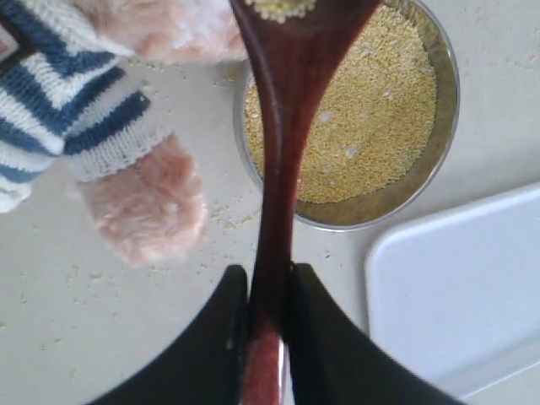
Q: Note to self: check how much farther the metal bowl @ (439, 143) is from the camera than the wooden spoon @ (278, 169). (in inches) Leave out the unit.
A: 6.3
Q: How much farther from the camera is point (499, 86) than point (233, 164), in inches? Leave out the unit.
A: 2.4
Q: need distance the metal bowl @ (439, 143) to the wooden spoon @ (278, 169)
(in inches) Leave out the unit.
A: 7.5
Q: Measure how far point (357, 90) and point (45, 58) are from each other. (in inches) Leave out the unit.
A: 6.9
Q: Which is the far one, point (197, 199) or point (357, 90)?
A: point (357, 90)
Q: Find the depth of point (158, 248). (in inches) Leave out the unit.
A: 6.9
